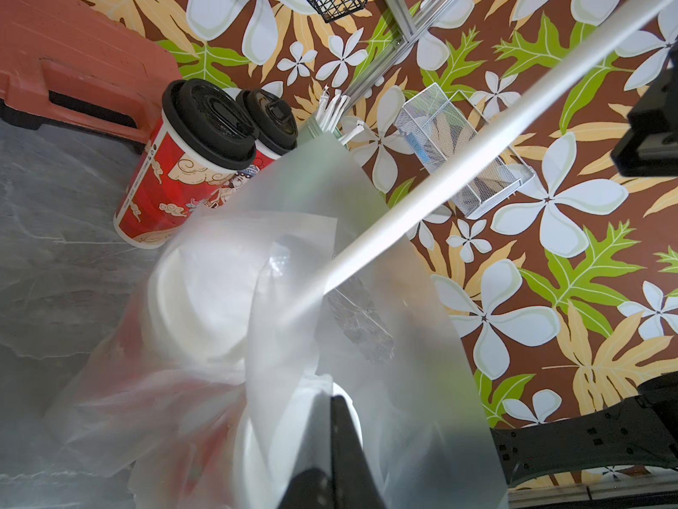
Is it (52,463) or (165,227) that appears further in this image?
(165,227)

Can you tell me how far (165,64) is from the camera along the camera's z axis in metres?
0.43

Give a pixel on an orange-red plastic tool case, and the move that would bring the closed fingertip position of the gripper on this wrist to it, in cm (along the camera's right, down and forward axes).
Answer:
(33,57), offset (-30.3, -23.4, 17.4)

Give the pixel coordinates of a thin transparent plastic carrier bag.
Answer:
(407, 374)

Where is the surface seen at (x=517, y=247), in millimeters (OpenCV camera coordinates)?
(396, -15, 654)

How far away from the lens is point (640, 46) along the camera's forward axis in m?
0.54

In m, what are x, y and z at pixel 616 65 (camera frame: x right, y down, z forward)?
(0.521, -0.333, 0.555)

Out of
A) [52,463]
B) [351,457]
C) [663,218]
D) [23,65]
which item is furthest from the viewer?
[663,218]

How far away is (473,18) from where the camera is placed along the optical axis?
0.67 m

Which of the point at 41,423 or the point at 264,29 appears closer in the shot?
the point at 41,423

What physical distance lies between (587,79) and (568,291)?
1.296 ft

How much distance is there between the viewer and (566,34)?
0.59 m

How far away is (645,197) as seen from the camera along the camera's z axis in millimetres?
547

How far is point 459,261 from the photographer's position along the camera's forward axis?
2.356ft

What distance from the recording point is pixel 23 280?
0.23m

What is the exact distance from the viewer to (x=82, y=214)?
0.959 feet

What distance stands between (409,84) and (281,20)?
36.3 centimetres

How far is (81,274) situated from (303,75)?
62.1cm

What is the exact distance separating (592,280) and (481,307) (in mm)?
210
